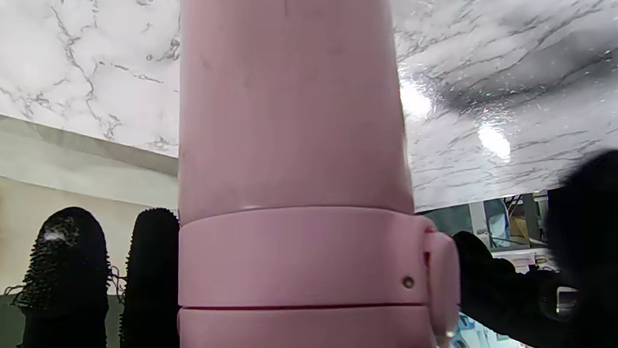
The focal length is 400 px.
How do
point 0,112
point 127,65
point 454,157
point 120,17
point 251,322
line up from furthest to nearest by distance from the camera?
point 454,157 → point 0,112 → point 127,65 → point 120,17 → point 251,322

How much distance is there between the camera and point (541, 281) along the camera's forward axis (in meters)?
0.28

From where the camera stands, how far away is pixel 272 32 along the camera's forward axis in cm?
8.8

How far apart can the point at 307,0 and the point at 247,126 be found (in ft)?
0.10

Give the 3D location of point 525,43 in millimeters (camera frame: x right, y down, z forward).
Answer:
(153, -93, 320)

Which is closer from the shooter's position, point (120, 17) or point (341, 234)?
point (341, 234)

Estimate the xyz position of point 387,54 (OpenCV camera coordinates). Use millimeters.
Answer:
(18, -28, 100)

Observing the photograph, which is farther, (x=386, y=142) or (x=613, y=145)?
(x=613, y=145)

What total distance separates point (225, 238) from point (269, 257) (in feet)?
0.03

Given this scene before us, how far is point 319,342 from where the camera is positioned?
7.6 cm

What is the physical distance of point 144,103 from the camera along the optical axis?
344mm

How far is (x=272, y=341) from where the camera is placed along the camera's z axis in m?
0.07

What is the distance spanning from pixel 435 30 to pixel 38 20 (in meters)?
0.26

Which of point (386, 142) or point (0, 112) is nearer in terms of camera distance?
point (386, 142)

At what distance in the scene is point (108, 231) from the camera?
1.788 feet

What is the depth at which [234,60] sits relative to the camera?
91 mm

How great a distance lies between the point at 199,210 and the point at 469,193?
770mm

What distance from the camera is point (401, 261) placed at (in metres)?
0.08

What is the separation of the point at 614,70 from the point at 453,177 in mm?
310

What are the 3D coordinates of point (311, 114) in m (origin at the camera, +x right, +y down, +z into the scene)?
(0.000, -0.012, 0.083)

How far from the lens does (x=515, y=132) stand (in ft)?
1.62

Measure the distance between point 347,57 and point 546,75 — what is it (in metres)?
0.34

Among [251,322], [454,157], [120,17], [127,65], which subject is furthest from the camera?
[454,157]
